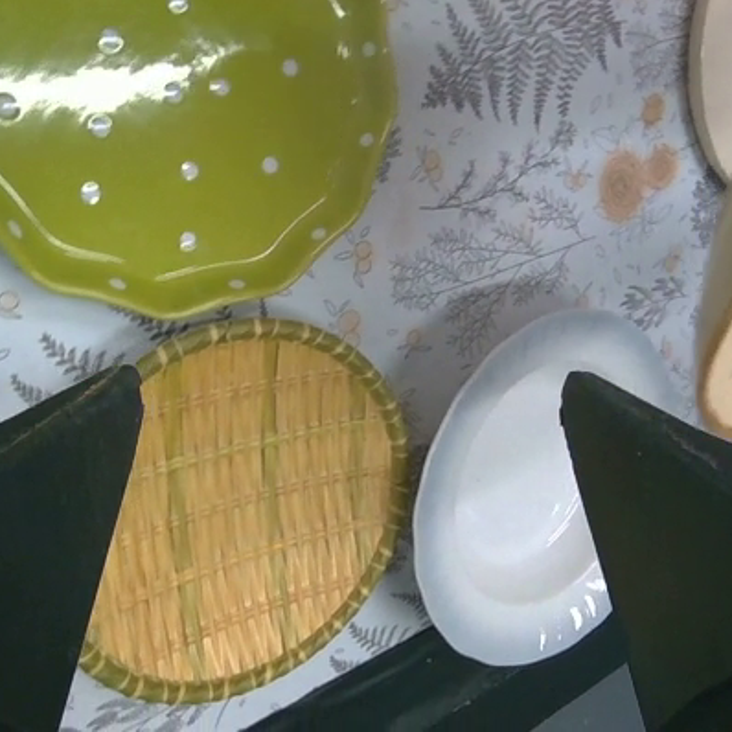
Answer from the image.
[request] How far is the woven bamboo plate seen at (267, 501) beyond where the jaws currently end, along the gripper axis in mm? Roughly is fine. Answer in JSON.
[reply] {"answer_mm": 63}
[request] What side-to-side motion aligns the claw with the woven bamboo plate seen at (267, 501) in mm? Roughly is fine. Answer in JSON. Positive means right.
[reply] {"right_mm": -42}
